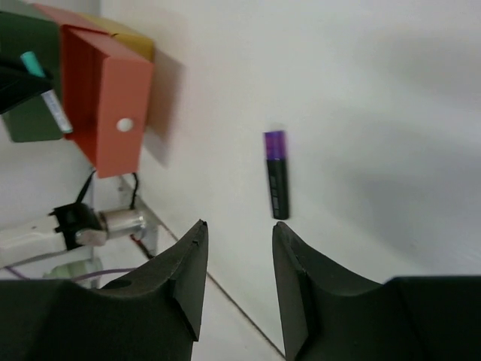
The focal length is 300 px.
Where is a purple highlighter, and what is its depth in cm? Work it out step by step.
Position in the image: (274, 139)
Opposite edges: (268, 176), (286, 174)
Apparent span = √((286 − 268)² + (176 − 174)²) = 18 px
Physical span ≈ 2.1 cm
Depth = focal length × physical span / apparent span = 300 × 2.1 / 18 = 35.0 cm
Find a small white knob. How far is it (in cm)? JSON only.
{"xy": [124, 124], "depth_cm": 42.3}
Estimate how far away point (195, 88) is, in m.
0.458
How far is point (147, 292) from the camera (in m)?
0.062
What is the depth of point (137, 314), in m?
0.049
